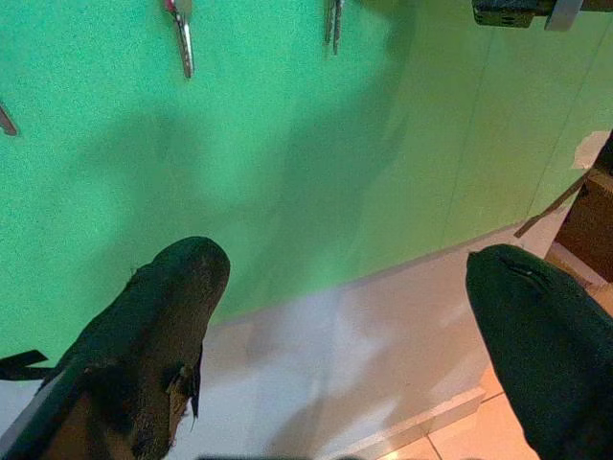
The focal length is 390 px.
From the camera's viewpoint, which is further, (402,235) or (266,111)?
(402,235)

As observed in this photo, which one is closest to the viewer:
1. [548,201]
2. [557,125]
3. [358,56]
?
[358,56]

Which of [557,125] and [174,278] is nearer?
[174,278]

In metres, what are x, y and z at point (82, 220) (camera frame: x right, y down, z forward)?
(-0.151, -0.005, 0.258)

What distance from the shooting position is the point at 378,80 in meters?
0.271

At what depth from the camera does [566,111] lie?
0.367 meters

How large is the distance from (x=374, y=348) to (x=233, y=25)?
439 millimetres

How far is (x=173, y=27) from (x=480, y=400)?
875 mm

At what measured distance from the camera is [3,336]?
293 mm

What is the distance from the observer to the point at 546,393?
6.8 cm

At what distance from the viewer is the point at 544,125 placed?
36.4 cm

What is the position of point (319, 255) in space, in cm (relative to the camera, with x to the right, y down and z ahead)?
(0.9, 2.4, 36.3)

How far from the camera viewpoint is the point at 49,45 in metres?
0.197

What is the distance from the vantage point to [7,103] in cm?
20.5

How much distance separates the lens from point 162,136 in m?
0.242

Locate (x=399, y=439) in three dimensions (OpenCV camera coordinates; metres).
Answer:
(0.181, 0.423, 0.781)

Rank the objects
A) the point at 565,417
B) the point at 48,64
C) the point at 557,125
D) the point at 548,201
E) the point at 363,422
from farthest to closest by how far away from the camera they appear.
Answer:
the point at 363,422 > the point at 548,201 > the point at 557,125 > the point at 48,64 > the point at 565,417

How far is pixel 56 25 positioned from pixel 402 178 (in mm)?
260

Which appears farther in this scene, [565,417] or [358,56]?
[358,56]

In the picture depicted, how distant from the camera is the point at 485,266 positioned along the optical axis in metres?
0.092

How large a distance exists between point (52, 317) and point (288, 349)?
244 millimetres

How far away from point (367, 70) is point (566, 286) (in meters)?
0.225

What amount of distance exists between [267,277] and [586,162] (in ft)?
1.229
